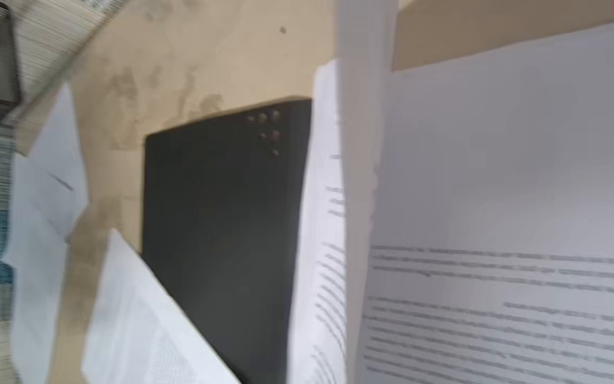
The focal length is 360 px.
Report the depth value at the surface at (33, 16). Report lengths in cm. Leave out the unit.
Answer:
56.5
What depth would a depth sensor at the camera report for the surface at (247, 109)? Report lengths in cm. Leave out the unit.
Answer:
33.6
Which is closer to where the photo was taken from, the surface at (376, 305) or the surface at (178, 372)?
Answer:
surface at (376, 305)
How far would I have to move to get from the surface at (376, 305) to the surface at (605, 312) in a straight line? Report lengths in cm. Leave out the unit.
Answer:
12.5
Could you estimate how much farther the surface at (18, 252) is from the camera than the surface at (605, 312)? Report lengths in cm. Leave out the unit.
Answer:
58.0
So how far away from us is the surface at (488, 251) in this picture? Report lengths in cm. Leave out the unit.
Answer:
19.0
